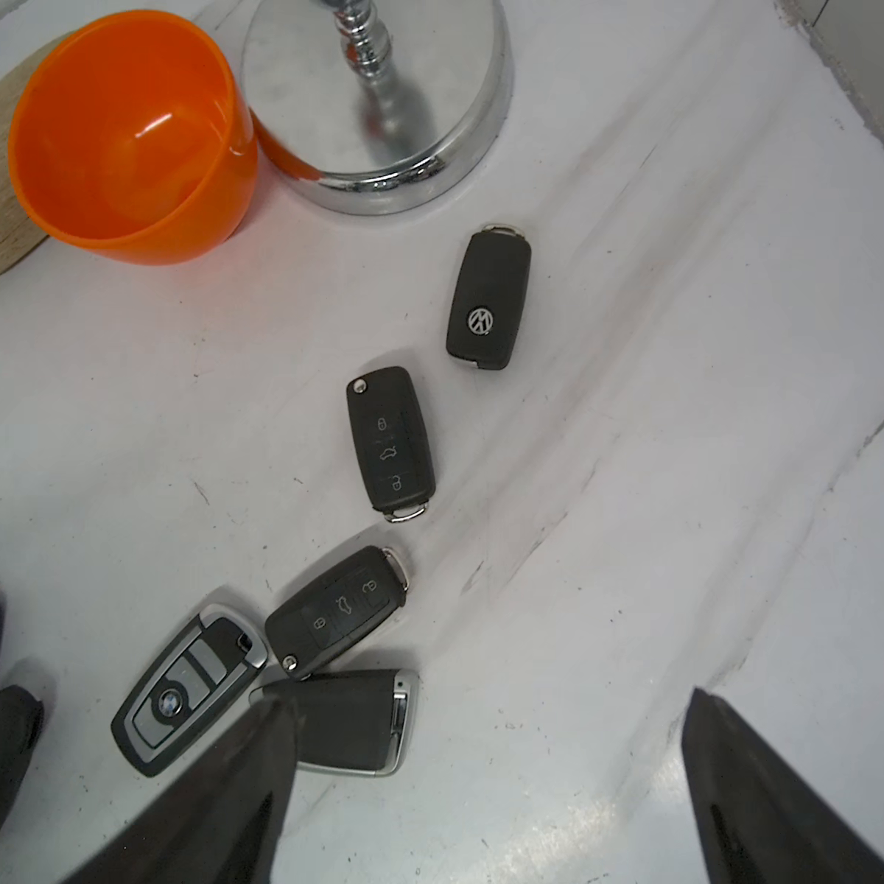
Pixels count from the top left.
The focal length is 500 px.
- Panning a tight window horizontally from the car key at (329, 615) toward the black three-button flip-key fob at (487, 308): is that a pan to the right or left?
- Right.
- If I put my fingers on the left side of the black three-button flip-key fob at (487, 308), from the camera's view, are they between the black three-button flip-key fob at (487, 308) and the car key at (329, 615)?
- Yes.
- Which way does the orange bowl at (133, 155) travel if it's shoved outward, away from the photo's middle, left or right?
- Left.
